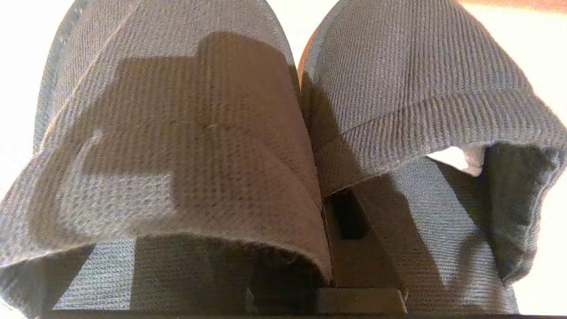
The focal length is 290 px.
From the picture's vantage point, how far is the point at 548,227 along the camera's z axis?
202 mm

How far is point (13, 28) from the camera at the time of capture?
6.14 inches

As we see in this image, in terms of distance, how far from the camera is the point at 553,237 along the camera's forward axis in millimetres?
202

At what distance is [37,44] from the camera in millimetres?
158

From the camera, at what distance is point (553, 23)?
0.215 m

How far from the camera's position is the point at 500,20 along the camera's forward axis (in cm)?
21.5

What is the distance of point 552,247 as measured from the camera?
0.202m
